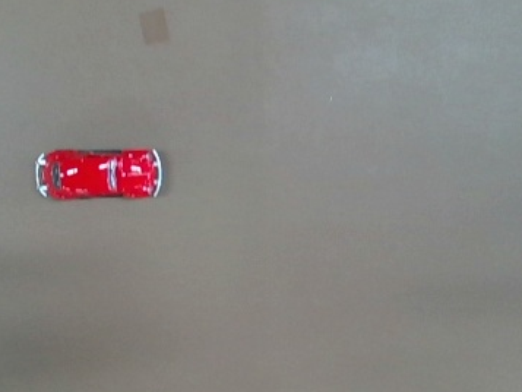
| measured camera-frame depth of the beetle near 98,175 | 0.503 metres |
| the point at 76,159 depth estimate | 0.505 metres |
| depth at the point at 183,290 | 0.552 metres |
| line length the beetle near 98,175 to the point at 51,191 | 0.050 metres |
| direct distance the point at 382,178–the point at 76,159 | 0.288 metres |
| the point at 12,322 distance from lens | 0.535 metres |
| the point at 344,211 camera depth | 0.559 metres |
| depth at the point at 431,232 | 0.572 metres |
